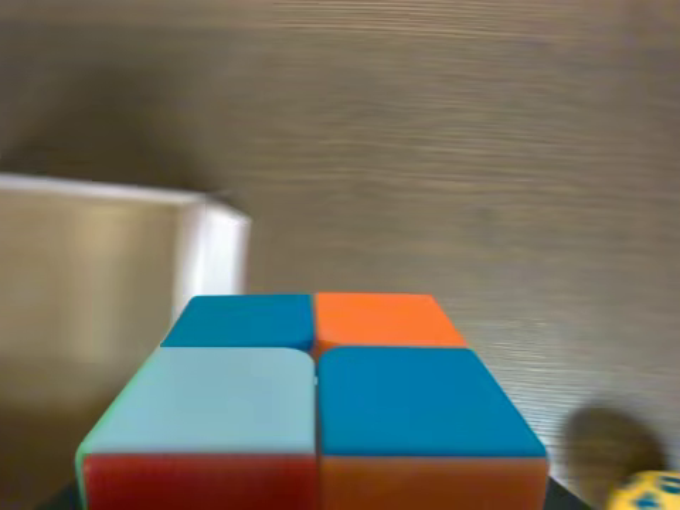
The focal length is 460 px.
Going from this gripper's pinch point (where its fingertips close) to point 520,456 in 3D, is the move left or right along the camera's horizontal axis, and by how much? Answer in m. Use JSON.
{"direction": "right", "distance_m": 0.025}

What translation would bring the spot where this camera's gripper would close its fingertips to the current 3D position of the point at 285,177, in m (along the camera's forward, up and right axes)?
(0.193, 0.083, -0.029)

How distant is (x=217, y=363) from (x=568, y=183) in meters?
0.285

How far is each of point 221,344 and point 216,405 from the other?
0.65 inches

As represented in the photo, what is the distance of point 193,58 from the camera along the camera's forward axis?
0.286 metres

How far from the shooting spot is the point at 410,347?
0.240 ft

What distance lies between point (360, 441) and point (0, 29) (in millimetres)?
363

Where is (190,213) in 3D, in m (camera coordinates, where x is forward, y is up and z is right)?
(0.286, 0.026, -0.095)

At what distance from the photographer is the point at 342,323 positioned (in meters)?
0.082

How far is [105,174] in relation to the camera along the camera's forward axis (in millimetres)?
284

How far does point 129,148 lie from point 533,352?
28.4 cm

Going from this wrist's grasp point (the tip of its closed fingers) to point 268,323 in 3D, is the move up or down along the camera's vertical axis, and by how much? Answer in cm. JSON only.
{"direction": "up", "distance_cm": 2.2}

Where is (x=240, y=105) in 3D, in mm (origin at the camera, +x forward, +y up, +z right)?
(287, 94, -63)

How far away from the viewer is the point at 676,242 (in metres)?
0.295

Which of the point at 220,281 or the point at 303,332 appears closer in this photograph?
the point at 303,332

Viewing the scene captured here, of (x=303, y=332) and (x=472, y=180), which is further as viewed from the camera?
(x=472, y=180)

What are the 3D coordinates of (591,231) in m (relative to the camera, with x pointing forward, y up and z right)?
(0.294, 0.015, 0.156)

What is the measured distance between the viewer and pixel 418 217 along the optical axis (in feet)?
0.952

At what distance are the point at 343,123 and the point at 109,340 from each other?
201 mm

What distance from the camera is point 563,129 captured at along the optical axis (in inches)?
11.57

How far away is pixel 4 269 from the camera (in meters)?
0.281

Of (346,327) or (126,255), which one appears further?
(126,255)

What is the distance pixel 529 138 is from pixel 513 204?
43 mm

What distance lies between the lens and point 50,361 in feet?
0.923

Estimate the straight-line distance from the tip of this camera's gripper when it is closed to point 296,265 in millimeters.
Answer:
196
